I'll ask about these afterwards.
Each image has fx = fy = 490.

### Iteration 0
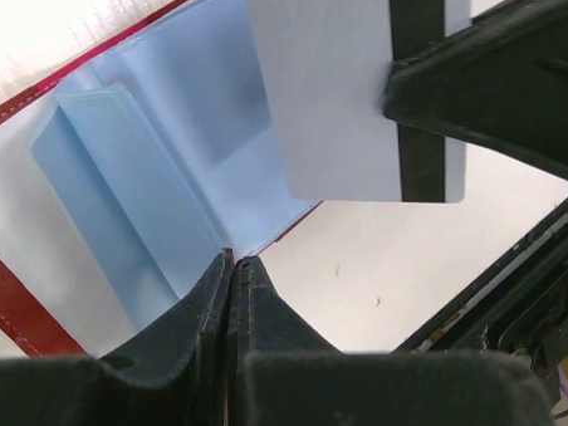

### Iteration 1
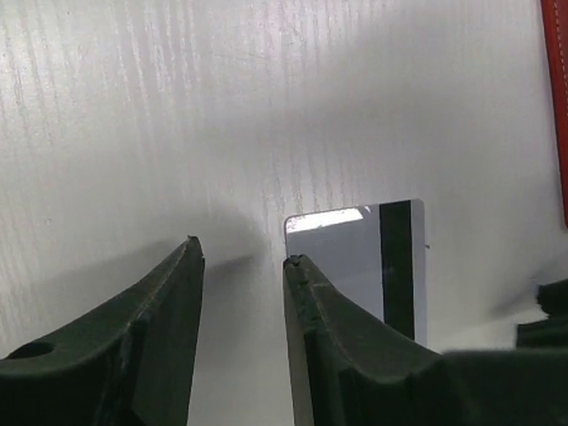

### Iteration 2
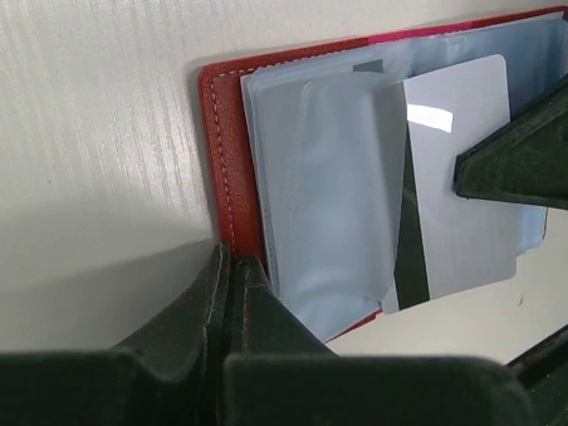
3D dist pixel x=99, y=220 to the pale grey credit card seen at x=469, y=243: 0.14 m
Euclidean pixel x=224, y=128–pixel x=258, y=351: 0.07 m
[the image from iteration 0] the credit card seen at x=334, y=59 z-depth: 0.13 m
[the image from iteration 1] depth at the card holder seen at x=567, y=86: 0.19 m
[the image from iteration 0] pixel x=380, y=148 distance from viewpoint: 0.14 m
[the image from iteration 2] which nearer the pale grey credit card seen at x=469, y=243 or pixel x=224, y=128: pixel x=224, y=128
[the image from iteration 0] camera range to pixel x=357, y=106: 0.13 m
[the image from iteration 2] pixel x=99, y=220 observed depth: 0.13 m
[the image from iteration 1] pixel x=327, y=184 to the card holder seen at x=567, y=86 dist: 0.10 m
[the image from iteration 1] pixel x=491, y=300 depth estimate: 0.20 m
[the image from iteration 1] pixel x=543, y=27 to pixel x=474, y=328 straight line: 0.12 m
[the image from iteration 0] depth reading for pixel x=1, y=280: 0.16 m
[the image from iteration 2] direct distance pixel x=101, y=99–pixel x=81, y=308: 0.06 m
